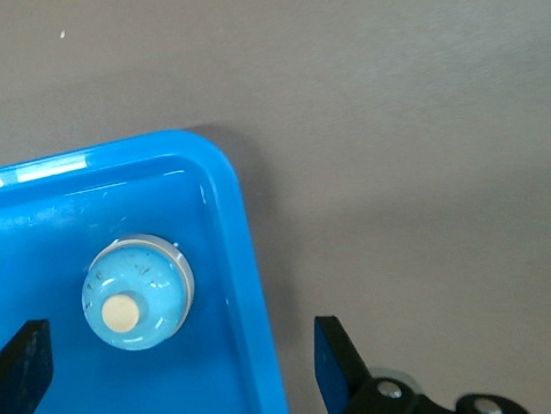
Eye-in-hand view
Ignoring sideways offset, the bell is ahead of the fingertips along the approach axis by 72 mm.
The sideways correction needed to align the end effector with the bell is 28 mm left.
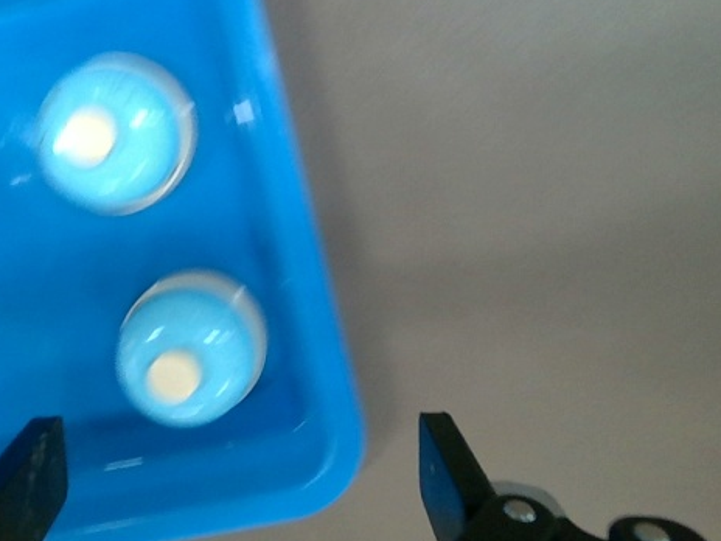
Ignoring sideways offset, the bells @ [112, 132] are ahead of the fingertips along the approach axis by 72 mm.
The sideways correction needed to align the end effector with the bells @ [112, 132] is 52 mm left.
